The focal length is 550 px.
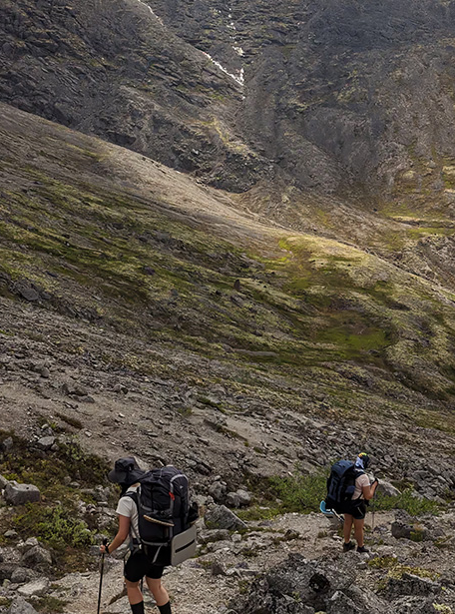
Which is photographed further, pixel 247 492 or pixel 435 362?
pixel 435 362

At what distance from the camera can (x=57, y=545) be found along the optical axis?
49.3 ft

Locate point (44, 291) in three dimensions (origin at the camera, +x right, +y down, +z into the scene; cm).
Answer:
(-1797, -142, 5675)

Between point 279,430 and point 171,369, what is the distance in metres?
11.7

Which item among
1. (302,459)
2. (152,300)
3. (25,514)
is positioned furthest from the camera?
(152,300)

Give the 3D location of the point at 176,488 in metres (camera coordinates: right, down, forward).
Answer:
(-0.95, 3.48, 10.49)

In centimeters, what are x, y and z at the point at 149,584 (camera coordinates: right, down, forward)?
(-148, 535, 1059)

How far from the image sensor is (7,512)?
16.1 metres

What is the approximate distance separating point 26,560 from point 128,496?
495 centimetres

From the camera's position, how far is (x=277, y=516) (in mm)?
21335

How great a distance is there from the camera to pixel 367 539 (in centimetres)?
1921

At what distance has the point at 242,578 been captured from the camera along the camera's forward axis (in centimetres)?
1385

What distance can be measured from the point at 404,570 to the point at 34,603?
9684 millimetres

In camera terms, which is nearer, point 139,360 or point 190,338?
point 139,360

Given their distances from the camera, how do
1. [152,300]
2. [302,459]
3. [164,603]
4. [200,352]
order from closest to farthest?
[164,603] → [302,459] → [200,352] → [152,300]

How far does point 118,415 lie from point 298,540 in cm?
1110

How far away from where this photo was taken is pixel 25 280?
185 feet

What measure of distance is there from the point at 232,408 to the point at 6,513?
20.1 m

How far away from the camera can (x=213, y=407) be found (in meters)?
33.5

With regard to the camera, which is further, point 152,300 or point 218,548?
point 152,300

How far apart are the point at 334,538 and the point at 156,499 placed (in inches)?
425

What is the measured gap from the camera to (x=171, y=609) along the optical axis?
11.1 meters

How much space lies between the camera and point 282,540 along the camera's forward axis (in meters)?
17.7
